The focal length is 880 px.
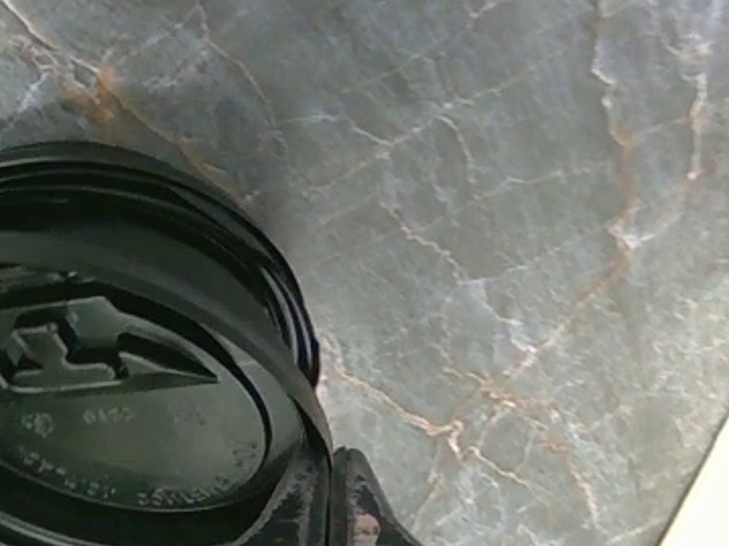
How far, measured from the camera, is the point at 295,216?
7.37 inches

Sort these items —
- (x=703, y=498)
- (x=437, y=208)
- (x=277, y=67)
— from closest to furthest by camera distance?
(x=277, y=67)
(x=437, y=208)
(x=703, y=498)

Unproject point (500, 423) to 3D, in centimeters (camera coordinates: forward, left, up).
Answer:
(23.6, -3.7, -4.1)

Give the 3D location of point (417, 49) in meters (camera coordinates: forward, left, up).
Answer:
(0.175, -0.010, 0.043)

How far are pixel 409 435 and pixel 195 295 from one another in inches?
3.99

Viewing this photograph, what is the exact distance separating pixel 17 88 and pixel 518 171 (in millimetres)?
103

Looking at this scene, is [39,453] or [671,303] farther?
[671,303]

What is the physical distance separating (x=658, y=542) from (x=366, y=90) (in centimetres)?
19.2

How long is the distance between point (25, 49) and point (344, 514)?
102 millimetres

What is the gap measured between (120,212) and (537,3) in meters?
0.089

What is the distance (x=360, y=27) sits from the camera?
0.170 metres

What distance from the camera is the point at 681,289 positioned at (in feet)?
0.741

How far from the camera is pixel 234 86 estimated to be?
169 millimetres

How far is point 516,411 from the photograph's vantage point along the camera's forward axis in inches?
9.26

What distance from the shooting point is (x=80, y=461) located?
0.564 ft

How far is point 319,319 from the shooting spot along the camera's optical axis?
0.666 feet

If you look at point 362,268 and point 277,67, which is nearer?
point 277,67

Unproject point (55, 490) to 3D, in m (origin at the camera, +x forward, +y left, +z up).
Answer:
(0.176, 0.064, -0.045)

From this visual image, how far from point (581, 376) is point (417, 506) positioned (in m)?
0.059

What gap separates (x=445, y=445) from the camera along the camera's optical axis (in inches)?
9.29

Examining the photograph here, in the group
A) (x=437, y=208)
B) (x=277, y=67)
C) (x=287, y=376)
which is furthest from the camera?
(x=437, y=208)

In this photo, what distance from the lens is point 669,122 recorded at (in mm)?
198

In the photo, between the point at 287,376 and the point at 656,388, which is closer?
the point at 287,376
